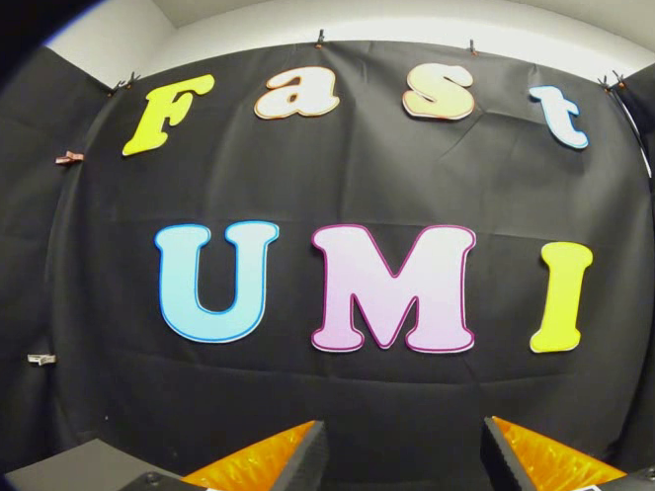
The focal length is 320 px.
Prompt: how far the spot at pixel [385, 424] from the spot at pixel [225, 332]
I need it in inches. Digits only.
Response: 13.8

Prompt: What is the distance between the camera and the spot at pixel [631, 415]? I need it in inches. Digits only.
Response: 14.6

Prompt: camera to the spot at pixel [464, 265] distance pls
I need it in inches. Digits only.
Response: 19.7

